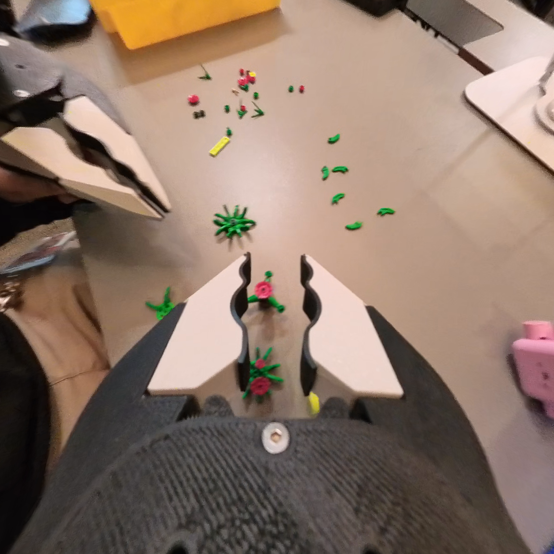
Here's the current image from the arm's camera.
- point (230,36) depth estimate: 0.374 m
- point (266,267) depth: 0.240 m
- point (179,123) observed depth: 0.310 m
- point (452,528) camera distance: 0.039 m
- point (128,46) camera range: 0.359 m
- point (499,295) depth: 0.227 m
